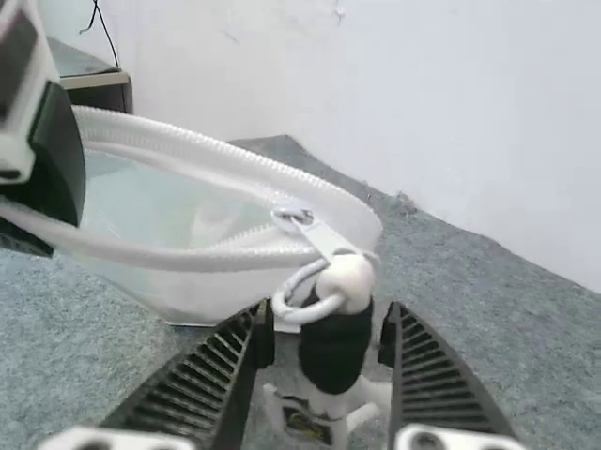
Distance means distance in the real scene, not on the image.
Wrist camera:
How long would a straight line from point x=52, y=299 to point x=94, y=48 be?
1110 mm
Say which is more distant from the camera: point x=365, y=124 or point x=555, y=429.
Point x=365, y=124
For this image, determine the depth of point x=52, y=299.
312 mm
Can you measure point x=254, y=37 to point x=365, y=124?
240 mm
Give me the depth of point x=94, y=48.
1185 mm
